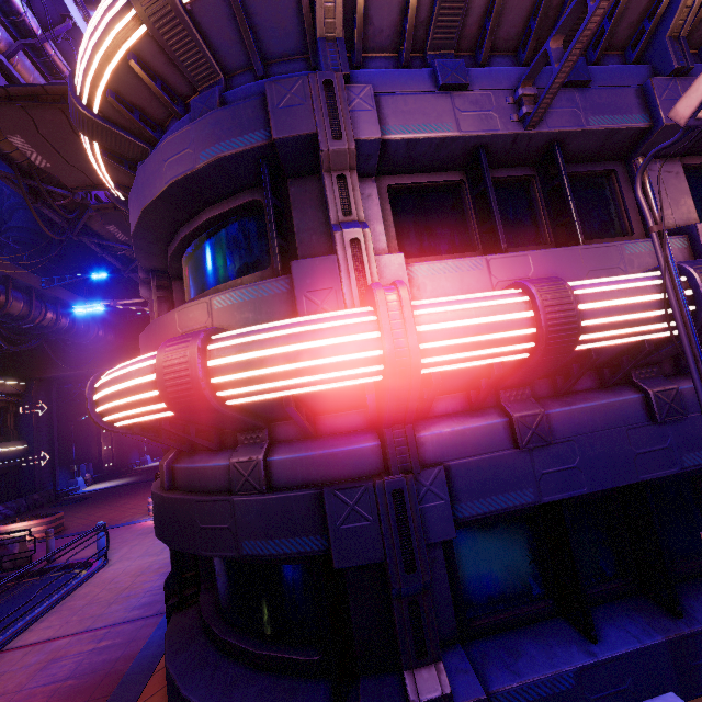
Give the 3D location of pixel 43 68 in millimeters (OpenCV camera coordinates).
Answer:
(-11409, -10474, 13016)

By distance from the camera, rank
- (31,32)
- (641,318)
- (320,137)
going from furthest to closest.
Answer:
(31,32), (320,137), (641,318)

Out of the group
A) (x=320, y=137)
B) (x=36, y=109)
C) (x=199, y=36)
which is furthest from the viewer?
(x=36, y=109)

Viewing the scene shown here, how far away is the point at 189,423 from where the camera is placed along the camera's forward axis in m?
4.15

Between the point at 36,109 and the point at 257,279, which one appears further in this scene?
the point at 36,109

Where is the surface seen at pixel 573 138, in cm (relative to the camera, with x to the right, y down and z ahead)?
(318, -304, 503)

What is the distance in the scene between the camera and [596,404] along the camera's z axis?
4277 millimetres

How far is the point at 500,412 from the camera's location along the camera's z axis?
419 centimetres

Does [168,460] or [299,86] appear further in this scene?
[168,460]

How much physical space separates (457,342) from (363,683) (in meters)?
3.74

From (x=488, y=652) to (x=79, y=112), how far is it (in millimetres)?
9156

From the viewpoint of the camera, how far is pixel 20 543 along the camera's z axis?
12328mm

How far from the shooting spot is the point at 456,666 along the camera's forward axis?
3.81 m

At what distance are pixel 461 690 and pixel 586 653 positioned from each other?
1.53m

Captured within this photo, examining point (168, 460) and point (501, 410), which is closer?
point (501, 410)

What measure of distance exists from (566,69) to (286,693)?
784 centimetres

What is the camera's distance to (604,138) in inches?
202

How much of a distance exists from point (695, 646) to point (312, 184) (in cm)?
710

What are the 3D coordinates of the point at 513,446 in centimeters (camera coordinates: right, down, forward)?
(188, 111, 406)

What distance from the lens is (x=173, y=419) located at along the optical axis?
4.00m

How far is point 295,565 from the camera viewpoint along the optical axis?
4.41 meters

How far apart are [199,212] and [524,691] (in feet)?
23.3

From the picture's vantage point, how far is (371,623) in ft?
12.7
